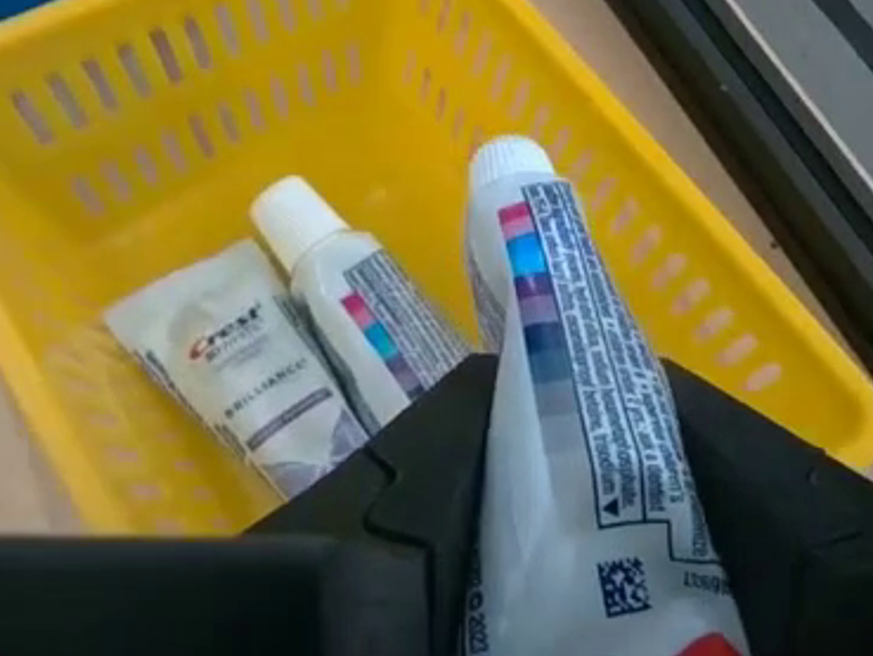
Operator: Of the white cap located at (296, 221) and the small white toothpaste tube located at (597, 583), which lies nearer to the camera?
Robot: The small white toothpaste tube
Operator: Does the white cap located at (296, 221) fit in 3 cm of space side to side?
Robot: Yep
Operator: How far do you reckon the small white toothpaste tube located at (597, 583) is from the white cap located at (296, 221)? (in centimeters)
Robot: 12.1 cm
